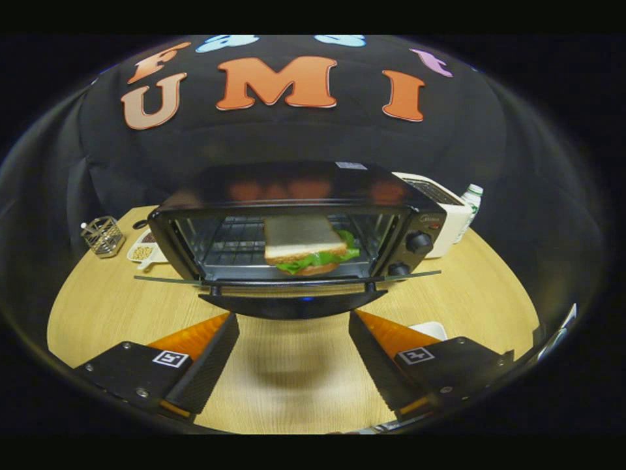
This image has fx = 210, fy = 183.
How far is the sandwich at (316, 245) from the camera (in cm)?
28.8
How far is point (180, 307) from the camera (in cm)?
30.8
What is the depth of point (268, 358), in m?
0.246
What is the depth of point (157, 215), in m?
0.204
